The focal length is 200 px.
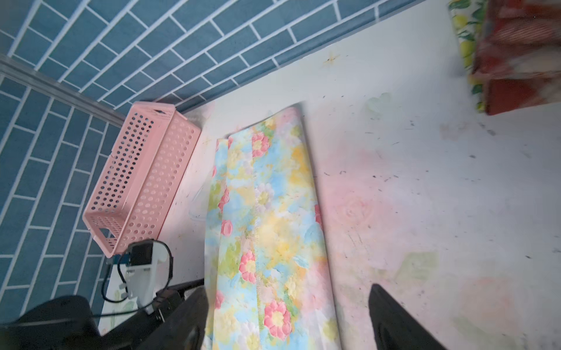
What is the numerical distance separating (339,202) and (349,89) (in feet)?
0.60

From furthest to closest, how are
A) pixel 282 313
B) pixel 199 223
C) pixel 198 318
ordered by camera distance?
pixel 199 223
pixel 282 313
pixel 198 318

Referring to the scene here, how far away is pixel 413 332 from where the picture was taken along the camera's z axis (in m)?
0.07

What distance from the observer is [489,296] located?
0.20 m

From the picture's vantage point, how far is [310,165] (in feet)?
1.06

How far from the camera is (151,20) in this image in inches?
15.01

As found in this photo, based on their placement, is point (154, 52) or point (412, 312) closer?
point (412, 312)

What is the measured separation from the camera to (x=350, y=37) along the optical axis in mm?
363

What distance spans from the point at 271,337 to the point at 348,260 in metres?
0.14

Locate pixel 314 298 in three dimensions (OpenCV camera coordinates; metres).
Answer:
(0.038, 0.139, 0.255)

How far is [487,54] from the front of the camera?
0.690 feet

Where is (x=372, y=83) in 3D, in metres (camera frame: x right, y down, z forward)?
(0.142, -0.149, 0.319)

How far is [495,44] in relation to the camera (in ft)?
0.69

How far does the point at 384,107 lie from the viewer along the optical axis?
30.0 cm

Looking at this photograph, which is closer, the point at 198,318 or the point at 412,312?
the point at 198,318

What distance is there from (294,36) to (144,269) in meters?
0.47

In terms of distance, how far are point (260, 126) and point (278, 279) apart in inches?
10.30

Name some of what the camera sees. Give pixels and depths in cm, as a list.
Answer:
- lemon-print skirt (465, 30): 27.1 cm
